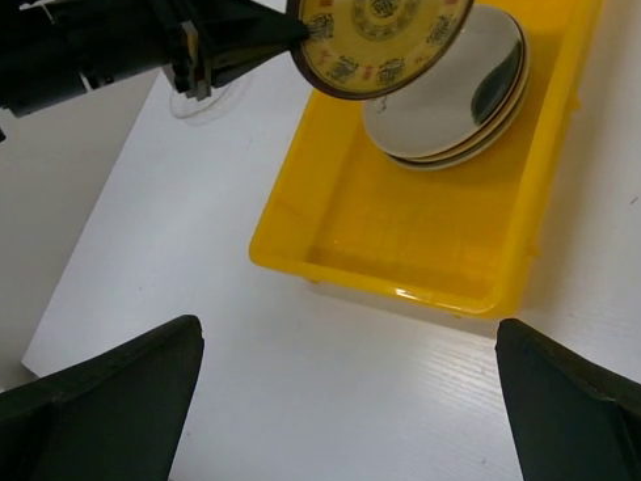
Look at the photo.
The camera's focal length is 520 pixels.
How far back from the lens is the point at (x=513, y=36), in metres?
0.406 metres, roughly.
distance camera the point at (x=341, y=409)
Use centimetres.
42.0 centimetres or so.
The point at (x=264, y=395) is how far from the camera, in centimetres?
It's about 47.7 centimetres away.
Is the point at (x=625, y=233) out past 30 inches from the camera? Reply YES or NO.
NO.
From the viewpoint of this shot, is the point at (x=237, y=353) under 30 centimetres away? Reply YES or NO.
NO.
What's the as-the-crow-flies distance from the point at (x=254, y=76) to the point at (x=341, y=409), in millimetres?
About 462 millimetres.
